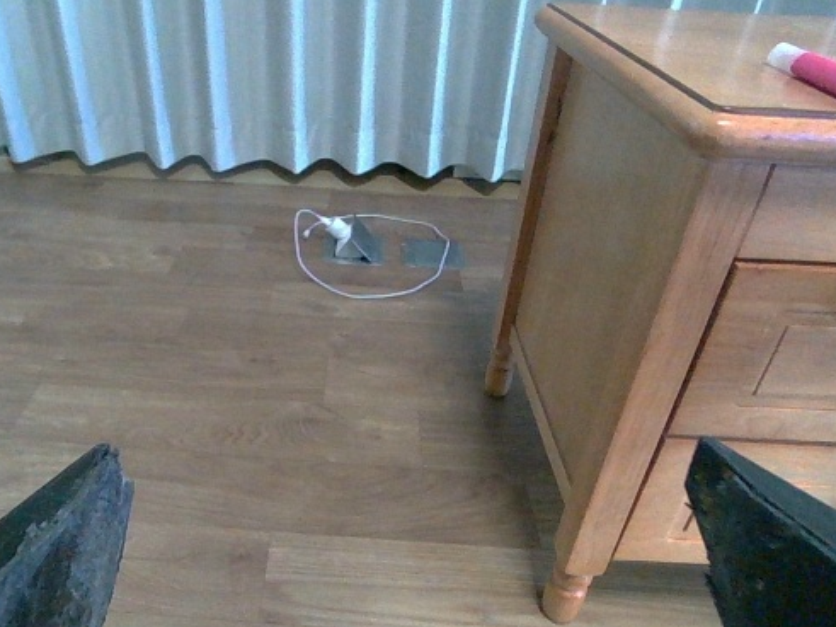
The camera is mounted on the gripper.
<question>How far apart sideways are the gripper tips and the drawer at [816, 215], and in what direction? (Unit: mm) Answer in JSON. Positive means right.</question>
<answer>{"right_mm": 286}</answer>
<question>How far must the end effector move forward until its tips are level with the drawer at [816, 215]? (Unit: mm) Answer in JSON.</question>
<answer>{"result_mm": 314}</answer>
